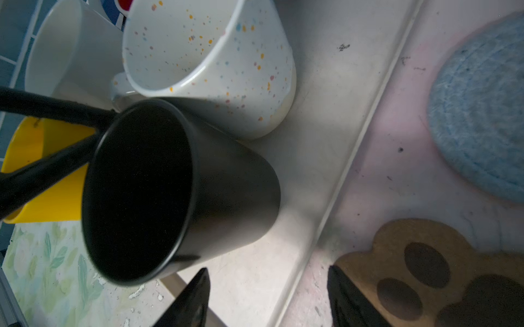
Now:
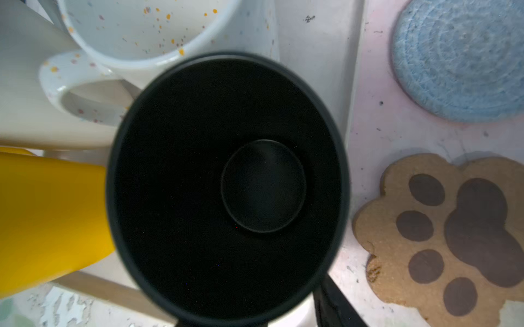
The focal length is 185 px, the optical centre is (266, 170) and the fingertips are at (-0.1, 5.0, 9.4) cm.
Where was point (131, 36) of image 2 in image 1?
[173, 59]
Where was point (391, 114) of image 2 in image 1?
[409, 166]
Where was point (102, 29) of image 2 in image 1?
[149, 57]
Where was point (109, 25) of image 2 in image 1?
[156, 53]
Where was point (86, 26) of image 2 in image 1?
[136, 57]
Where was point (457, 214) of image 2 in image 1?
[459, 309]
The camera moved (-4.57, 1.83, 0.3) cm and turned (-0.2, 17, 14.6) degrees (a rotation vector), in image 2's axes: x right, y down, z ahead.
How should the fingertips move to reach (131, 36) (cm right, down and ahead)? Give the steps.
Match in image 1: (173, 59)
Lens distortion: small
Without the rotation = (173, 59) rotated by (0.2, -17, -14.6) degrees = (54, 71)
Shift in x = 54 - 131 = -77 px
Pixels from centre = 54 - 266 = -212 px
Depth = (focal length * move right - pixels from centre * move ahead) / shift = (185 * (-4.57) - (-212) * 0.3) / (-77) = (-845.45 - (-63.6)) / (-77) = -781.85 / (-77) = 10.2 cm
Right of the camera ~ -7.5 cm
Down from the camera ~ -7.0 cm
Offset = (right, down, depth) - fingertips = (-7.5, -7.0, 10.2) - (-0.1, 5.0, 9.4) = (-7.4, -12.0, 0.8) cm
Between the fingers? no
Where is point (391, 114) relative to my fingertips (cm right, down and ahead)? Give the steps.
Match in image 1: (409, 166)
Lens distortion: small
Without the rotation = (409, 166) rotated by (0.2, -17, -14.6) degrees = (332, 142)
Shift in x = 332 - 391 = -59 px
Pixels from centre = 332 - 266 = 66 px
Depth = (focal length * move right - pixels from centre * move ahead) / shift = (185 * (-4.57) - 66 * 0.3) / (-59) = (-845.45 - 19.8) / (-59) = -865.25 / (-59) = 14.7 cm
Right of the camera ~ 9.9 cm
Down from the camera ~ -4.2 cm
Offset = (right, down, depth) - fingertips = (9.9, -4.2, 14.7) - (-0.1, 5.0, 9.4) = (10.0, -9.2, 5.3) cm
Between the fingers? no
